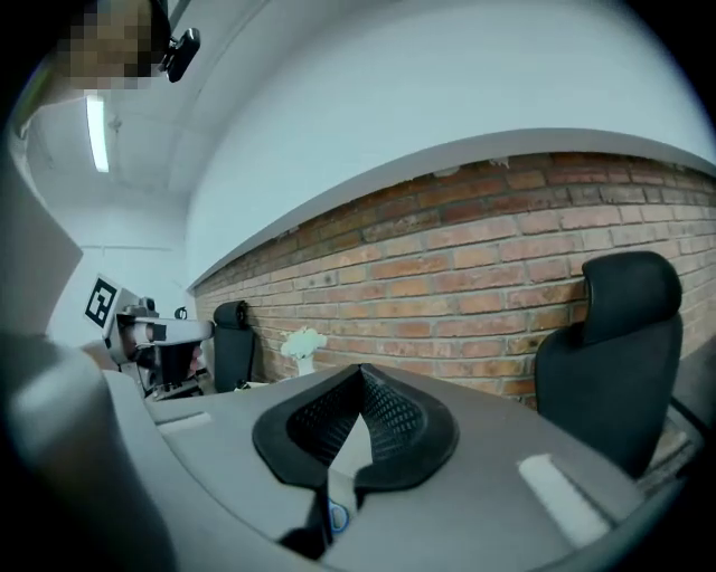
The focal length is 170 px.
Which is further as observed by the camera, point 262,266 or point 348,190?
point 262,266

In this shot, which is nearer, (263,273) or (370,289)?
(370,289)

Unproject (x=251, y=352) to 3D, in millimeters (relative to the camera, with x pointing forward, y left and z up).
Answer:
(773, 575, -377)

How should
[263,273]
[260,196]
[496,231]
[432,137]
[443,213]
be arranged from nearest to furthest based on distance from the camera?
[432,137], [496,231], [443,213], [260,196], [263,273]

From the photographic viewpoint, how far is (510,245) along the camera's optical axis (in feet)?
1.040

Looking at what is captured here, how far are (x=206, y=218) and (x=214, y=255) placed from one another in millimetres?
541

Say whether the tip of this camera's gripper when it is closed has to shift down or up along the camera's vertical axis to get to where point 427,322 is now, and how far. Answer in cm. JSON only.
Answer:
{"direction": "down", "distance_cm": 5.5}

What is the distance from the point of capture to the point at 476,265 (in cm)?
36.3

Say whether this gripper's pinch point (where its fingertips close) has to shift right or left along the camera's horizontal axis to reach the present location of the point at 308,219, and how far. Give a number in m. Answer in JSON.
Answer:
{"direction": "left", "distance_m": 0.178}

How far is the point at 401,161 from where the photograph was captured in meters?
0.325

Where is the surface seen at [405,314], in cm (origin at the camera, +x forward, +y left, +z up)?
(45.8, -13.0, -9.1)

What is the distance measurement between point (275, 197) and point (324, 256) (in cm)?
28.6

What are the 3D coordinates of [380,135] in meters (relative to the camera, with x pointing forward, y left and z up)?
(0.329, -0.053, 0.354)

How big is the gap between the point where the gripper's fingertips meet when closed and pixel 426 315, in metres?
0.374

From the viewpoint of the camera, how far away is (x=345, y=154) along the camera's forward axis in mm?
382

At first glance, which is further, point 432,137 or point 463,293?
point 463,293

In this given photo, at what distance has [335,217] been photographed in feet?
1.879

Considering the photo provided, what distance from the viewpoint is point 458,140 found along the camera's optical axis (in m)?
0.248

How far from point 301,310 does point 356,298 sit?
276 millimetres

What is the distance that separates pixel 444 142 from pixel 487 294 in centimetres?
35.3

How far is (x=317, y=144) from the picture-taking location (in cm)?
43.2

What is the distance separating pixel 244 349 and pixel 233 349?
0.132 meters

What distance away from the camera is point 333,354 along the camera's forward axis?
0.592 meters

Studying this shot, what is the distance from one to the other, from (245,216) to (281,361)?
28.93 inches

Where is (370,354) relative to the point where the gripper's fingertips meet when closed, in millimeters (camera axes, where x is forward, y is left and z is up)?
(408, -45, -180)

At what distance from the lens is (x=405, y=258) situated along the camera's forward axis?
17.88 inches

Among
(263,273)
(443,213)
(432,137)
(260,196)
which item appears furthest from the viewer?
(263,273)
